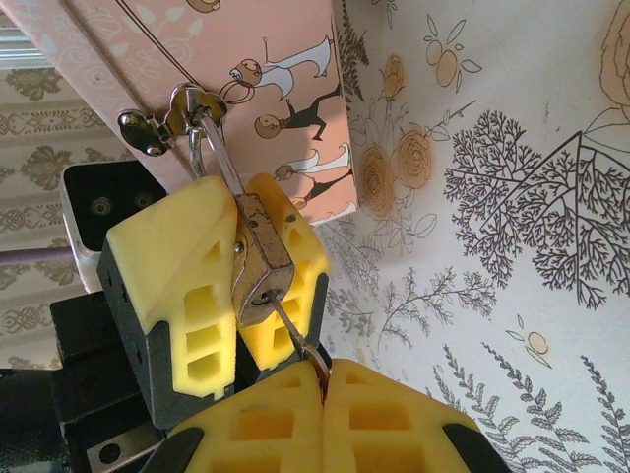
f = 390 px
Query: Give me the depth of the point at x=349, y=386.
Options: 20 mm | 49 mm | 32 mm | 77 mm
Result: 77 mm
Query: Let me know the depth of the tiny brass-gold padlock at x=258, y=260.
Options: 94 mm | 33 mm | 56 mm
Result: 94 mm
Query: Is the point at x=606, y=34 more distant from the camera than 200 mm?
Options: Yes | No
Result: No
Query: Depth ordering question: the point at x=476, y=114 in front of the point at x=238, y=291 relative to the camera?
Options: No | Yes
Result: No
Query: Quick one: depth of the point at x=153, y=354?
Options: 98 mm | 191 mm
Result: 98 mm
Query: How far from the point at x=215, y=148 is the tiny brass-gold padlock at x=258, y=260?
Options: 83 mm | 43 mm
Result: 43 mm
